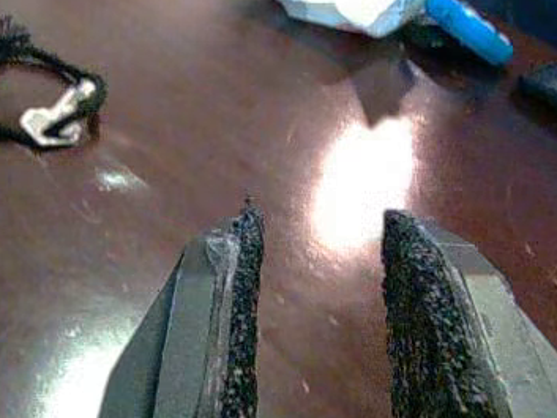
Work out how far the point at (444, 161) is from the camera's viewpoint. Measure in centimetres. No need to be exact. 33 cm
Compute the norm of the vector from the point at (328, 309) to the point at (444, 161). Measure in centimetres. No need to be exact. 14 cm
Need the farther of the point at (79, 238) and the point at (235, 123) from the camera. the point at (235, 123)
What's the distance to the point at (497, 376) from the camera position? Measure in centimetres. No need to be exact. 7 cm
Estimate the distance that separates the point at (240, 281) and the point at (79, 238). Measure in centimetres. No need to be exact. 14 cm
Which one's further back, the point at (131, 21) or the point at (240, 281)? the point at (131, 21)
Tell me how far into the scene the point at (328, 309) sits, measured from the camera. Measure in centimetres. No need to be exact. 23 cm
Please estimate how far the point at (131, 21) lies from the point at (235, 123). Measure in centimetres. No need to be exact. 10 cm
